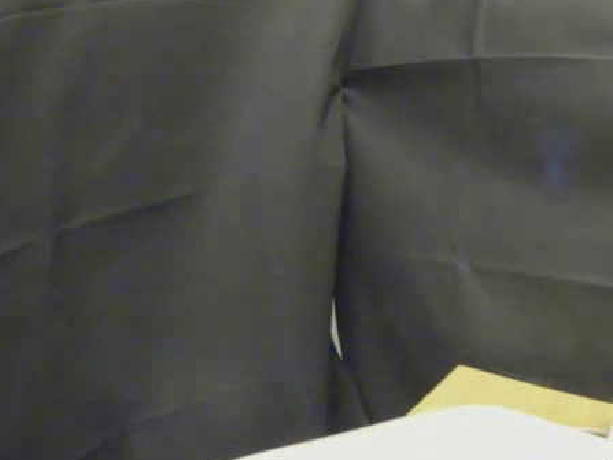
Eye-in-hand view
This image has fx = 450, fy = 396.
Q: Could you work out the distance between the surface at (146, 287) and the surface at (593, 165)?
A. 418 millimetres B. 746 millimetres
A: B
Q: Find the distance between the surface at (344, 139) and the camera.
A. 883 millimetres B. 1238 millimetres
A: A
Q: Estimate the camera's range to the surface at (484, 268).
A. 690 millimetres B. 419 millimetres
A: A
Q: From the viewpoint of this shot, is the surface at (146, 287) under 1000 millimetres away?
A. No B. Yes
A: B
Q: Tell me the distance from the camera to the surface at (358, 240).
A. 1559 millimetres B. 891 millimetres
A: B
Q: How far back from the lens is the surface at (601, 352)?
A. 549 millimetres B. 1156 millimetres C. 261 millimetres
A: A
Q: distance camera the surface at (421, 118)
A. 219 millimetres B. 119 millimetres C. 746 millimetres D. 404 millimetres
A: C
